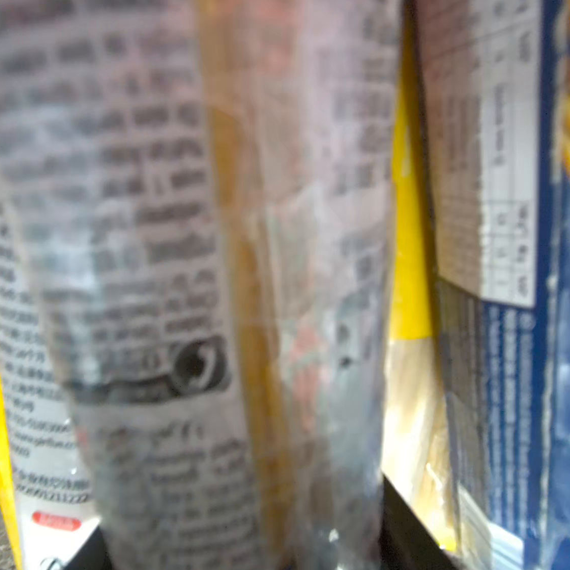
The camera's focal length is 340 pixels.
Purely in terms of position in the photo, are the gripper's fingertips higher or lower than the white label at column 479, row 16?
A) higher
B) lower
B
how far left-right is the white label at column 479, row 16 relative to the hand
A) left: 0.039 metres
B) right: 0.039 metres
B
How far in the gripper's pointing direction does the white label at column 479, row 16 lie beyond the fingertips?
0.010 metres
